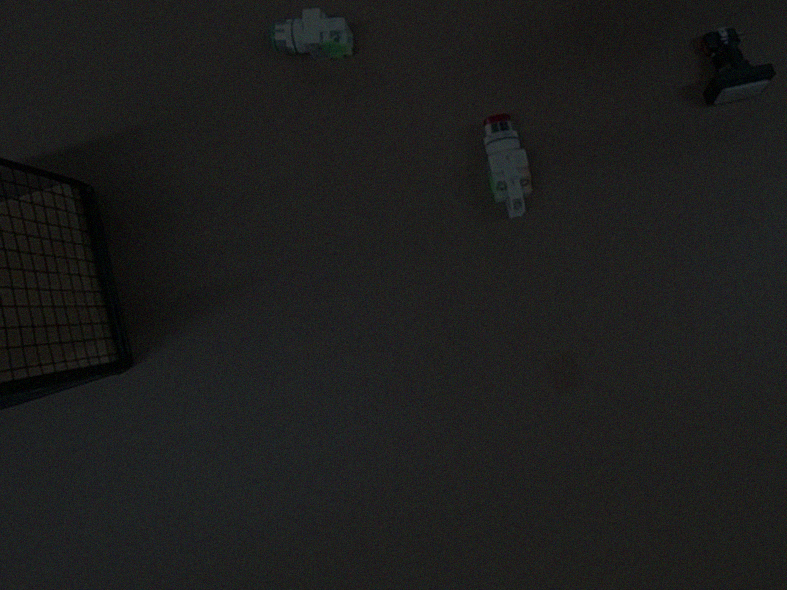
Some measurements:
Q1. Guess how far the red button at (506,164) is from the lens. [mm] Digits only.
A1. 484

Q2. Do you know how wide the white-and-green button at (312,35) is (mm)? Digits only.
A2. 42

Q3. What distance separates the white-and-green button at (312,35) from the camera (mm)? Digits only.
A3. 499

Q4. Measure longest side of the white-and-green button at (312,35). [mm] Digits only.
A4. 68

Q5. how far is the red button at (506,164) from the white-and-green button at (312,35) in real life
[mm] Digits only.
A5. 190

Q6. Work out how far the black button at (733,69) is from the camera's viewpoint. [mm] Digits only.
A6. 506

